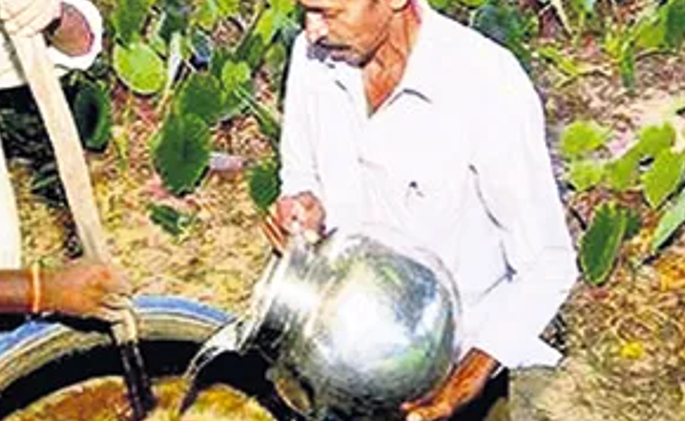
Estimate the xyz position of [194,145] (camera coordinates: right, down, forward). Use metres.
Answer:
(-0.52, -0.23, 3.82)

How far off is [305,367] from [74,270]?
1.38 feet

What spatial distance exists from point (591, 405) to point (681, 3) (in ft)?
7.75

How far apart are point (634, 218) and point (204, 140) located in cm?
148

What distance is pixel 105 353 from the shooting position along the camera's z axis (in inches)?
73.8

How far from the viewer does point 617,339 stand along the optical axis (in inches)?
146

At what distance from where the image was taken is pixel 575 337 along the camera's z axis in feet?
12.2

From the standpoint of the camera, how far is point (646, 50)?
5840 millimetres

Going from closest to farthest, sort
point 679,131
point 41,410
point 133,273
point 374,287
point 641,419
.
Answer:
1. point 374,287
2. point 41,410
3. point 641,419
4. point 133,273
5. point 679,131

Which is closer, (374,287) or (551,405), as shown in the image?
(374,287)

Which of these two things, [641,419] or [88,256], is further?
[641,419]

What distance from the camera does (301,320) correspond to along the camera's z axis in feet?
4.99

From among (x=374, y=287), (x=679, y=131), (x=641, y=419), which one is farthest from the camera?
(x=679, y=131)

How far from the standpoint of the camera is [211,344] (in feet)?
5.36

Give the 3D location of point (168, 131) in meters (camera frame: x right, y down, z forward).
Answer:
(-0.61, -0.28, 3.78)

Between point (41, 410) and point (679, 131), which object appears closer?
point (41, 410)

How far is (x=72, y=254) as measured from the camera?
3991 millimetres

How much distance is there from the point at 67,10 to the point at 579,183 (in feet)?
8.03

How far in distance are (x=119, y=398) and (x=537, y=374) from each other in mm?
1912

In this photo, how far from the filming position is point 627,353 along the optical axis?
12.0 ft

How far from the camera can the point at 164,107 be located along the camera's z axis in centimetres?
470

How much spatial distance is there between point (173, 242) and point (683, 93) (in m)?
3.03

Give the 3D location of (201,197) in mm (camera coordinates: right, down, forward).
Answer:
(-579, -53, 4461)
